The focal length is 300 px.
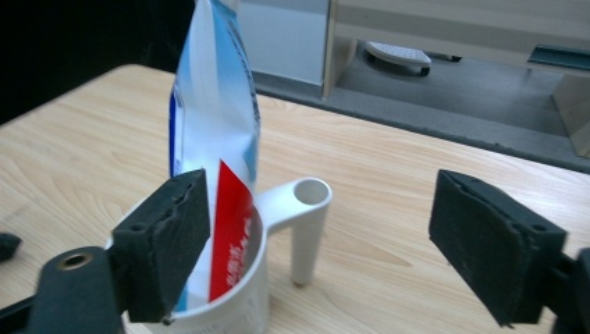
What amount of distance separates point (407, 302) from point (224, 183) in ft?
0.552

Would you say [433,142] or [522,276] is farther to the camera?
[433,142]

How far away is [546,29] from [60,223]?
148.8cm

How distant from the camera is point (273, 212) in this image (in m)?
0.158

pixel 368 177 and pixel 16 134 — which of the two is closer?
pixel 368 177

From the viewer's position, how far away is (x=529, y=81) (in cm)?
183.6

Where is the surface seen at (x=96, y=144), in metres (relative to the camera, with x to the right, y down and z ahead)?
(-0.229, -0.026, 0.347)

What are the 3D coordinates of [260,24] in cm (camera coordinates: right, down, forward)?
(-16.6, -70.6, 149.4)

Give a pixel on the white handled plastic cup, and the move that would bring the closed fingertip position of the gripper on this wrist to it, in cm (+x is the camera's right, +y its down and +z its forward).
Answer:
(288,205), offset (-1.2, 1.4, 4.9)

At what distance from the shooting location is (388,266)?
0.243m

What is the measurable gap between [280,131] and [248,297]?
0.257 m

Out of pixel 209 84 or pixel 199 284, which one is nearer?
pixel 209 84

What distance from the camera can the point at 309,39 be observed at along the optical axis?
1.458 meters

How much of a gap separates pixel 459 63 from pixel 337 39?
39.93 inches

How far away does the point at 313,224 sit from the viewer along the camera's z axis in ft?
0.574

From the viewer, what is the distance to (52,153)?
1.096 feet

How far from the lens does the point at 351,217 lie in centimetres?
27.9

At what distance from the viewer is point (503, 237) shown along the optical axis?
6.6 cm
